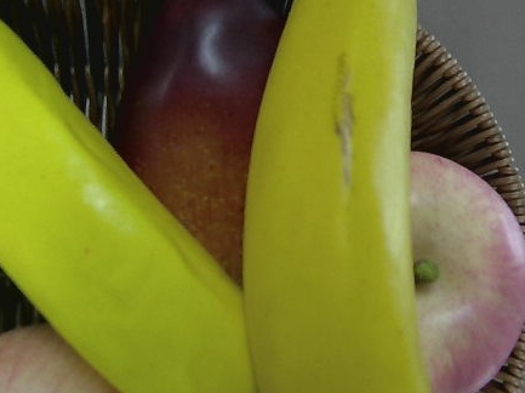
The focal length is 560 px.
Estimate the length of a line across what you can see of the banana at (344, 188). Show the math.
Actual size ≈ 4.0 cm
Edges: (247, 195), (408, 185)
Size in pixels = √((408 - 247)² + (195 - 185)²) = 161 px
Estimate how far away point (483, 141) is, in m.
0.223
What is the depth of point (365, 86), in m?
0.130
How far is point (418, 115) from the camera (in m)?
0.235
